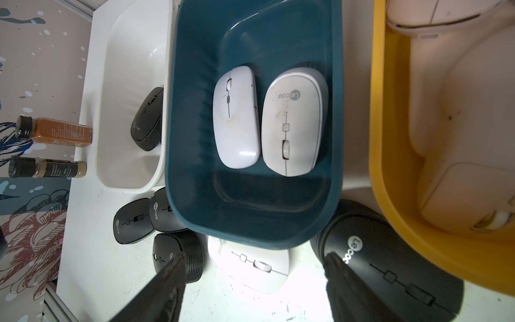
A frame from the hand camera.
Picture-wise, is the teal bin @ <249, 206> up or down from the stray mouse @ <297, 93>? Down.
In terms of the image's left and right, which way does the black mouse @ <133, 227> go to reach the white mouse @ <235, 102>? Right.
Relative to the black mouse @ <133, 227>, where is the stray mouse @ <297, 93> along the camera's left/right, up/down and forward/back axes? Right by 22.4 cm, up by 15.1 cm, back by 11.9 cm.
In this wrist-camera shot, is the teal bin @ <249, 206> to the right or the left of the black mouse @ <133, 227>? Right.
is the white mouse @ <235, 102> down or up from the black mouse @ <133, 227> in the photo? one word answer Up.
